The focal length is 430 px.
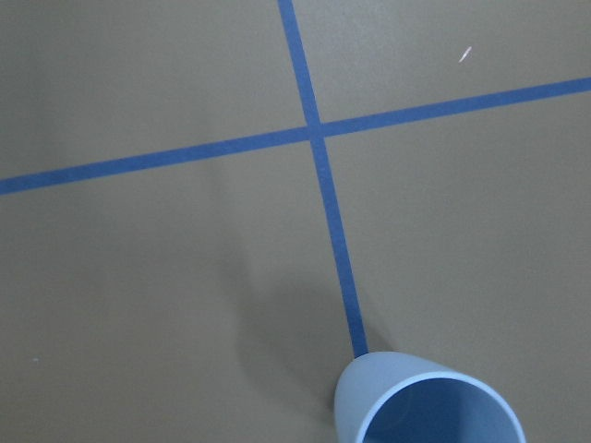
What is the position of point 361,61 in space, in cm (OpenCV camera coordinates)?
(4.6, -11.5, 30.4)

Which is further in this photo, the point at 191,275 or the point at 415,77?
the point at 415,77

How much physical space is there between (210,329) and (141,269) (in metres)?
0.059

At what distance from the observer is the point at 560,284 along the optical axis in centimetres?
30.2

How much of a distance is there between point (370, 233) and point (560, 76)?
184 mm

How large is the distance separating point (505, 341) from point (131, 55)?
0.323 meters

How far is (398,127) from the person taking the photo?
0.303 metres

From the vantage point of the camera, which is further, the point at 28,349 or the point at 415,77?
the point at 415,77

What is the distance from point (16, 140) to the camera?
28.2 centimetres

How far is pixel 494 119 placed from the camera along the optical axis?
0.308 m

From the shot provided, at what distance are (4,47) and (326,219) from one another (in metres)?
0.246

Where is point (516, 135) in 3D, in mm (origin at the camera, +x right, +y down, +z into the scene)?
(158, -64, 308)

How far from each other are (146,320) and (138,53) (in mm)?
180

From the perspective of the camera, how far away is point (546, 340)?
0.978 ft

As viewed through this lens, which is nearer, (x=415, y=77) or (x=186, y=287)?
(x=186, y=287)

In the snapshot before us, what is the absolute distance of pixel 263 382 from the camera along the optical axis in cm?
28.2

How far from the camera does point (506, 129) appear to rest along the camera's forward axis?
308 mm

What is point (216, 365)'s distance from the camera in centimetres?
28.1

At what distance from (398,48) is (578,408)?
0.282 metres

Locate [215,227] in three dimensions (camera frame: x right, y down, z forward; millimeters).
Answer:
(-54, 2, 288)

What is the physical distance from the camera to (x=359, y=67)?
0.304 metres
